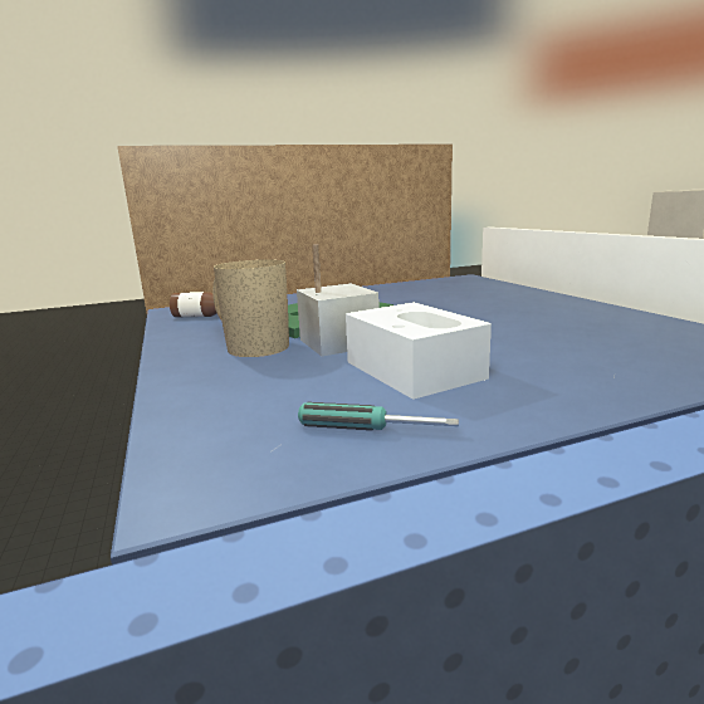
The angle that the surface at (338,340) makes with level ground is 90 degrees.
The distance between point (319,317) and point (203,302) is 0.315 metres.
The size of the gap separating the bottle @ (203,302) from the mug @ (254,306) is 0.137 metres.
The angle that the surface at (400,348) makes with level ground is 90 degrees.
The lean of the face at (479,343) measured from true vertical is 0 degrees.
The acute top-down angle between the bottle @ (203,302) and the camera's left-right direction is 6 degrees.
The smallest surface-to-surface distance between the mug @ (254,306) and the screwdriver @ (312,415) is 0.202 metres.
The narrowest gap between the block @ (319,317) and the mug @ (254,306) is 0.016 metres.
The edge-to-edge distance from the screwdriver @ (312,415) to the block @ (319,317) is 0.178 metres.
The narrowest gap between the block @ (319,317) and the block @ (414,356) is 0.033 metres.
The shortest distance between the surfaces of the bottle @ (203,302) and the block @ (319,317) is 0.213 metres.
